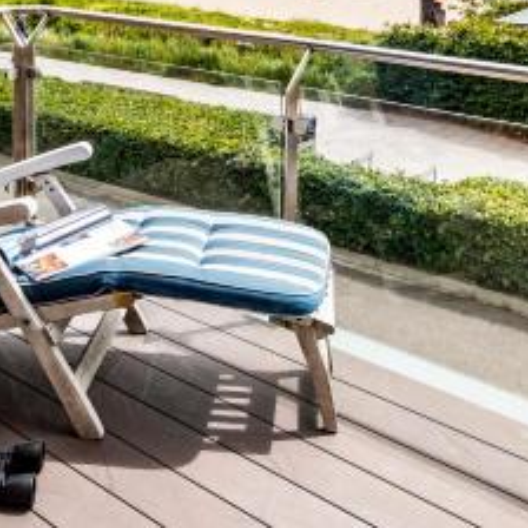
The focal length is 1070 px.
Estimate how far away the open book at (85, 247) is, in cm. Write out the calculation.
Edges: (13, 267), (135, 226)
Actual size ≈ 36.3 cm
Size in the image = √((135 − 13)² + (267 − 226)²) = 129 px
Depth = focal length × actual size ÷ size in the image = 1070 × 36.3 ÷ 129 = 301.1 cm
